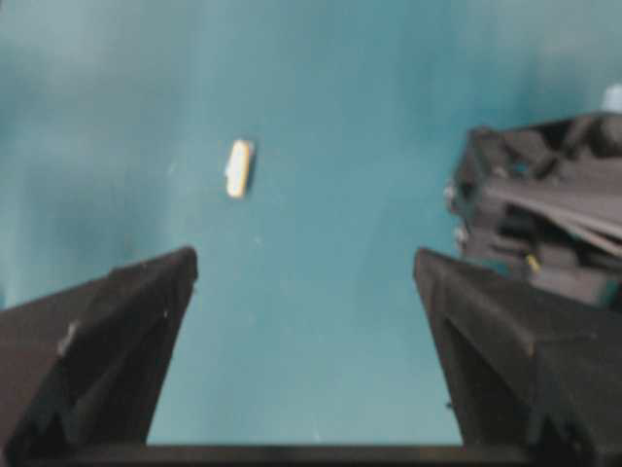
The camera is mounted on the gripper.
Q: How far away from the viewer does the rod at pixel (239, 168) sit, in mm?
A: ~310 mm.
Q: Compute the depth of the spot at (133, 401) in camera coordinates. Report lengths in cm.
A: ~13.1 cm.
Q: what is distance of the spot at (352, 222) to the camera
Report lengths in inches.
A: ~12.5 in.
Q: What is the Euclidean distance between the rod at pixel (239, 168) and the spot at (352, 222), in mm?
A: ~62 mm.
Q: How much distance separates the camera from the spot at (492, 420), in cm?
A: ~11.8 cm.
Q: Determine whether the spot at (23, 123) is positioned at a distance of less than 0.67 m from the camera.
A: Yes.
